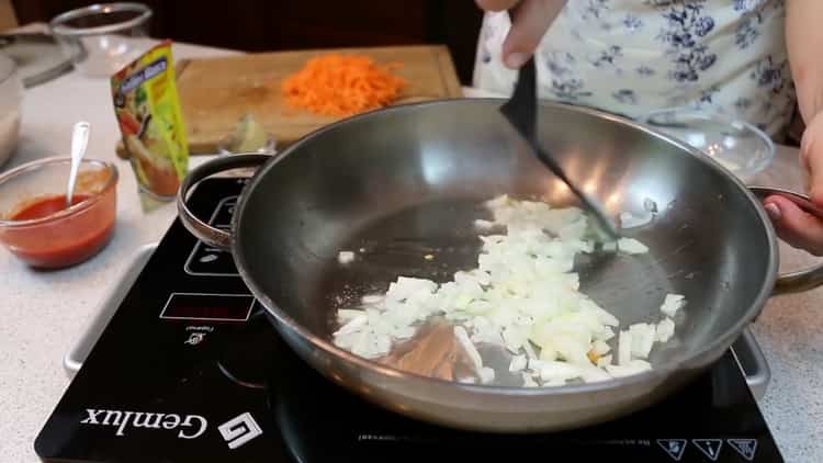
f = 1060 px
<question>Compute the depth of the glass bowl at pixel (718, 138) in camera coordinates. In m, please.</question>
<answer>0.838 meters</answer>
<question>Compute the depth of the black spatula at pixel (527, 130) in camera coordinates. In m, please.</question>
<answer>0.722 meters</answer>
<question>Compute the depth of the seasoning box at pixel (153, 124) in camera coordinates. In m, please.</question>
<answer>0.754 meters</answer>
<question>Compute the depth of the spot at (181, 343) in camera coordinates. In m, please.</question>
<answer>0.626 meters</answer>
